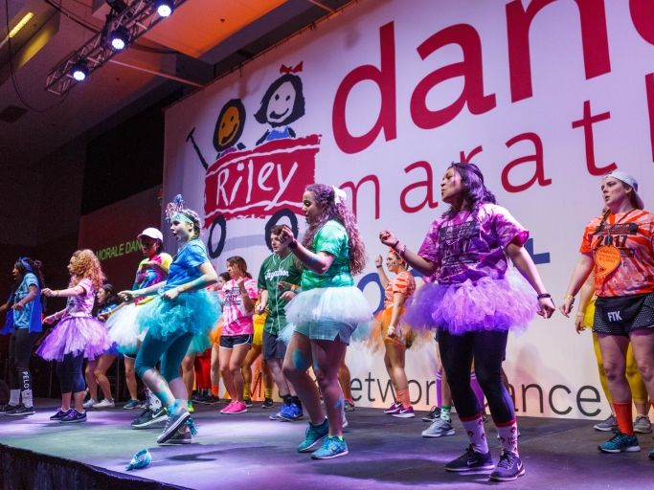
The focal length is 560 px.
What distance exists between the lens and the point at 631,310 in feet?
9.52

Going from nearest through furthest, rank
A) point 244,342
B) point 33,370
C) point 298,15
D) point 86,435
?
point 86,435 < point 244,342 < point 298,15 < point 33,370

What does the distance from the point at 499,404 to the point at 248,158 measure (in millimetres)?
6361

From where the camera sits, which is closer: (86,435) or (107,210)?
(86,435)

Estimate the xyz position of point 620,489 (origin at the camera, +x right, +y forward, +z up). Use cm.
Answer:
(115, 216, -96)

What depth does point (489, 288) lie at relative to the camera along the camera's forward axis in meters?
2.47

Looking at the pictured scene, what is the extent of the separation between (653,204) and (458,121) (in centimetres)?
202

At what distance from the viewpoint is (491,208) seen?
266 cm

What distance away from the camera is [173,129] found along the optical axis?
9808 mm

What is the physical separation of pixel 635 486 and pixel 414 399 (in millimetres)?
3459

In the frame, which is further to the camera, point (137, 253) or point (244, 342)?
point (137, 253)

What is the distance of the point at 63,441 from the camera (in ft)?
12.4

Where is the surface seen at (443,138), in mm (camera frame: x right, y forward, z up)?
(1193, 5667, 1090)

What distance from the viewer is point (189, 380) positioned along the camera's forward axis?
19.6 feet

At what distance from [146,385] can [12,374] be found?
345cm

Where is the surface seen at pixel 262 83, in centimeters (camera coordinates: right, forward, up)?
(-93, 810, 234)

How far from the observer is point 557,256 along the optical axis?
467 centimetres

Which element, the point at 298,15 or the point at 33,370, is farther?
the point at 33,370

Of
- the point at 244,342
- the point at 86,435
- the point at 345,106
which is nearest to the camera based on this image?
the point at 86,435

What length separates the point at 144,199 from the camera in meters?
10.5

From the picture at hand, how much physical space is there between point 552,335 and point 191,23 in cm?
636

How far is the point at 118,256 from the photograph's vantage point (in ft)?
35.6

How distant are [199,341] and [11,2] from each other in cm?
757
